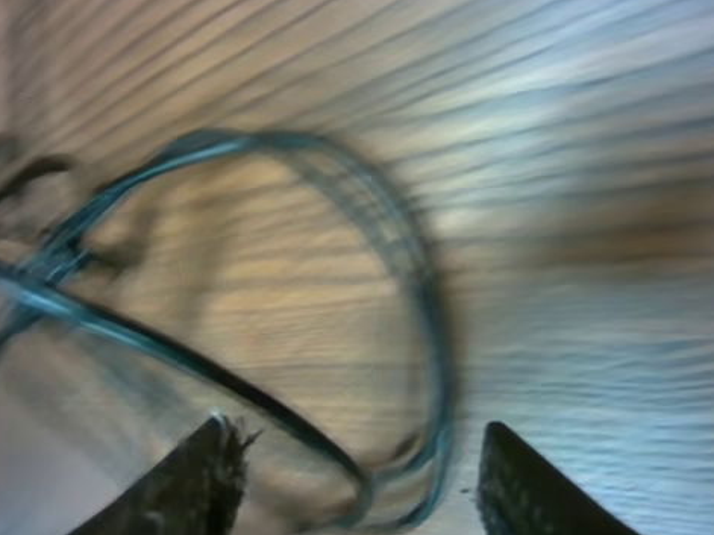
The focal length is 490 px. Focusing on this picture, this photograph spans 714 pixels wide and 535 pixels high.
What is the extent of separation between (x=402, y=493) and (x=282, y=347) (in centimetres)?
6.6

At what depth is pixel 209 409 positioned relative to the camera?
0.685ft

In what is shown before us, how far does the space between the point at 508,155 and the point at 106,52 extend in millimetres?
154

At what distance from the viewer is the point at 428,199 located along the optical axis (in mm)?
140

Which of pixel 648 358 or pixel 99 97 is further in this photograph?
pixel 99 97

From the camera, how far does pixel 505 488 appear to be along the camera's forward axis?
79 millimetres

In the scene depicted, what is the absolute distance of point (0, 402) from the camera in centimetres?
30.0

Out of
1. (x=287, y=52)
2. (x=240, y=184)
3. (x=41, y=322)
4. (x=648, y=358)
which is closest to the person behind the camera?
(x=648, y=358)

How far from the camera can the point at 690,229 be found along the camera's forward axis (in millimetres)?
112

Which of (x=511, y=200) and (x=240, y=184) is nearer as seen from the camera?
(x=511, y=200)

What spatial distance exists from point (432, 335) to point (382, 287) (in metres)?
0.021

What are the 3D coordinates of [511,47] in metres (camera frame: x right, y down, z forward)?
(0.038, -0.054, 0.120)

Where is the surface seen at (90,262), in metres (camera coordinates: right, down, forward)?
(-0.119, -0.002, 0.222)

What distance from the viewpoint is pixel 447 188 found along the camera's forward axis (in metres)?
0.136

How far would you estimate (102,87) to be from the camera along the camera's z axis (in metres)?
0.189

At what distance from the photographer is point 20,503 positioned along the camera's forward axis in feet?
1.065

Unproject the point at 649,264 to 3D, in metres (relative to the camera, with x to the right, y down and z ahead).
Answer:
(0.071, -0.001, 0.118)

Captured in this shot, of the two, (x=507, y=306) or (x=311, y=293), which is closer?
(x=507, y=306)

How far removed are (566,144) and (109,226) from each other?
0.591 ft

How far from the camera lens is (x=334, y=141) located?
0.489 feet

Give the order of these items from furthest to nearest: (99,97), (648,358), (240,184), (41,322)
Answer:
(41,322), (99,97), (240,184), (648,358)

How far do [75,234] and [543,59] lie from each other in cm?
20.4

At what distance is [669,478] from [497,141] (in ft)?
0.329
